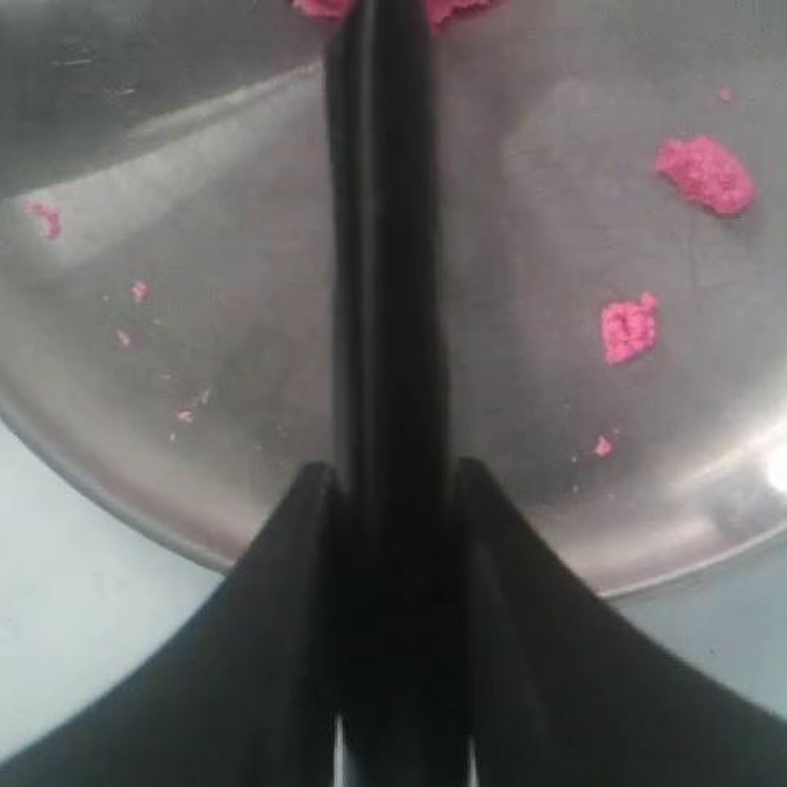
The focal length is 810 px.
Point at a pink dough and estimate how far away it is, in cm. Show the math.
Pixel: (704, 171)
Edge pixels: (672, 140), (742, 209)
Size in the image = √((742 − 672)² + (209 − 140)²) = 98 px
Real size ≈ 2.0 cm
Distance = focal length × real size / size in the image = 810 × 2.0 / 98 = 16.5 cm
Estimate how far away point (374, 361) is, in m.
0.11
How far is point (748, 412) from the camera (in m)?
0.17
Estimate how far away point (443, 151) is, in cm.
17.8
